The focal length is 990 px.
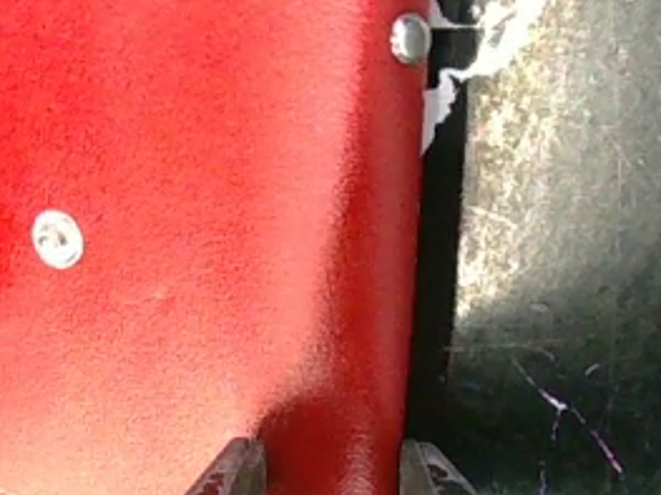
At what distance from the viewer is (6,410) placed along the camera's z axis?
167 mm

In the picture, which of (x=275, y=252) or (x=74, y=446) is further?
(x=74, y=446)

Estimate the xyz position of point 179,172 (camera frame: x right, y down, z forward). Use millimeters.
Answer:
(-21, -10, 140)

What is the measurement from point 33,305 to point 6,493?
0.038 m

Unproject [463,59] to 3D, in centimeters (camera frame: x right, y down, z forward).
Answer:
(1.8, -2.5, 13.5)

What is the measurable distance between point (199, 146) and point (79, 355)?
43 millimetres

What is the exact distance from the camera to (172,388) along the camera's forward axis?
5.93 inches

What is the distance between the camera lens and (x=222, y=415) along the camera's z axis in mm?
148

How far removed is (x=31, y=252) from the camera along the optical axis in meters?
0.156

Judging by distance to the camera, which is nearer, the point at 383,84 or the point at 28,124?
the point at 383,84

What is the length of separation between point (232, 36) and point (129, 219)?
0.032m

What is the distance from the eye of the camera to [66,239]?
152 mm

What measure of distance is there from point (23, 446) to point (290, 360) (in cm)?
5.7

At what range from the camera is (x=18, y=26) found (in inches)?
5.74

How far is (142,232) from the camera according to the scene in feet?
0.478

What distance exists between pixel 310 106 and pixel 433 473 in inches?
1.97

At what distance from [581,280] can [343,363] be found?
0.113 ft

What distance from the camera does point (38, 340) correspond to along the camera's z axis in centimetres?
16.0

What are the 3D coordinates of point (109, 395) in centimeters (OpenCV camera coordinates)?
(-3.5, 2.4, 15.6)

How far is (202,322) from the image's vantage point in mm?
145
